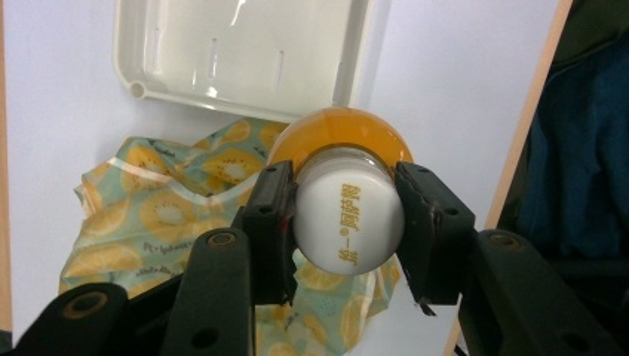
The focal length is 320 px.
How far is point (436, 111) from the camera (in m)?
0.30
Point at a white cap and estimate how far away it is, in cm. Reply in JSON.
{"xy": [347, 227], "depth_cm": 8.9}
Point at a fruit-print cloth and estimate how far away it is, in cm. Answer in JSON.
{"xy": [165, 193], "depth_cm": 24.9}
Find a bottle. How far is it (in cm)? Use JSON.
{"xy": [343, 147], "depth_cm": 11.8}
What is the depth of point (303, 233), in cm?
9.0
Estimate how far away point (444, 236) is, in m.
0.07
